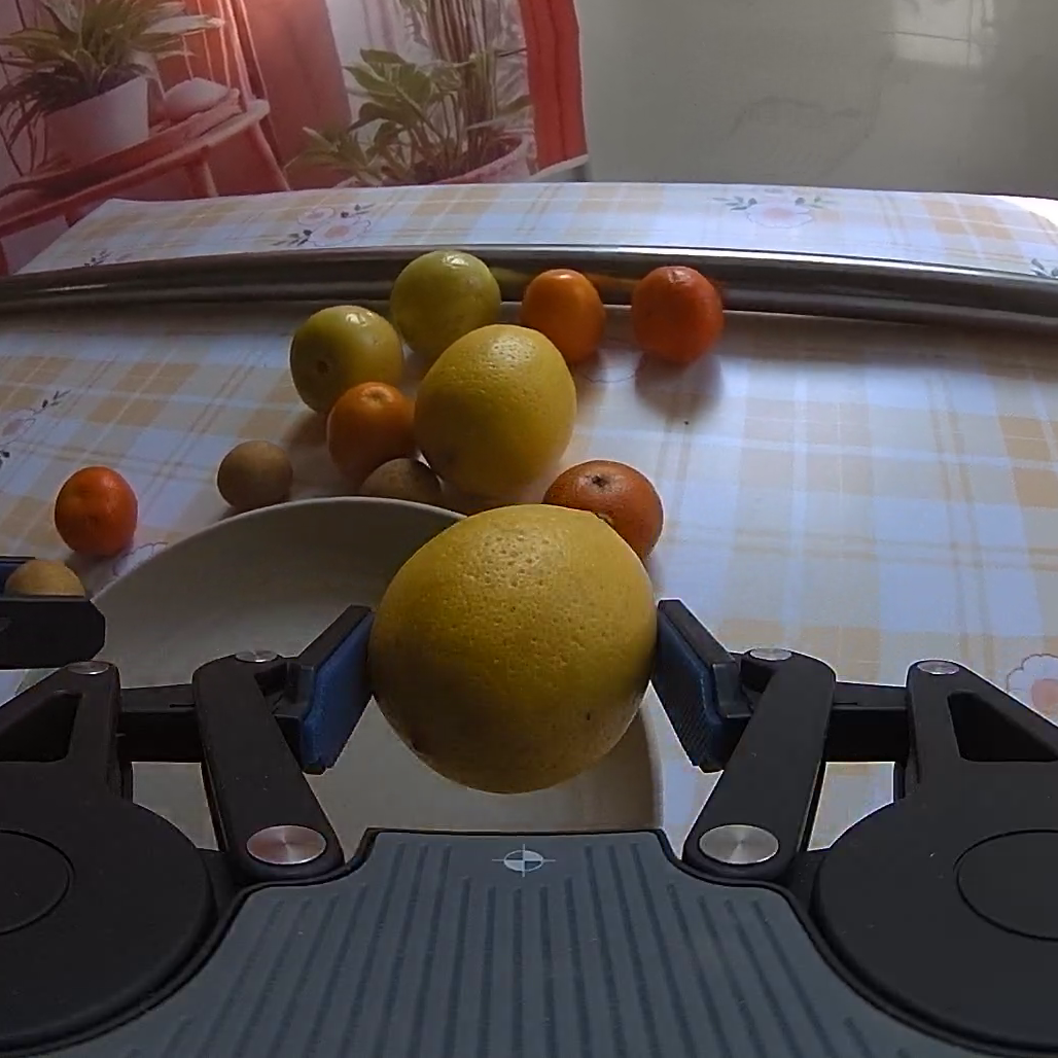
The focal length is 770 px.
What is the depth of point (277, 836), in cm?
5.9
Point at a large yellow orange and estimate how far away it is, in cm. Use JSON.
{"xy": [517, 647], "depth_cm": 10.6}
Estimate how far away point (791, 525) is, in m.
0.248
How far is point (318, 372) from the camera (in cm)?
30.1
